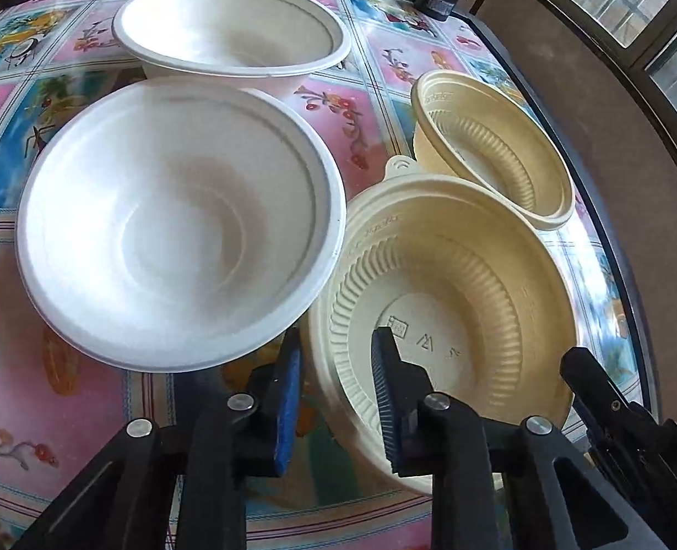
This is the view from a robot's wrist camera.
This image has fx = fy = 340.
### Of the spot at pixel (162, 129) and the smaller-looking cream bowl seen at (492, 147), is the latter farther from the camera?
yes

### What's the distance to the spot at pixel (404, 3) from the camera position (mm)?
approx. 387 mm

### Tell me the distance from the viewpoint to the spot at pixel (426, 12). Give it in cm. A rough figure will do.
approx. 39 cm

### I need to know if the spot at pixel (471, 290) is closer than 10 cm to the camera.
no

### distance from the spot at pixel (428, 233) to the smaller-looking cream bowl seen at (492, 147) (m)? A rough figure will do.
approx. 0.15 m

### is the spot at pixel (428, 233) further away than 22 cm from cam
no

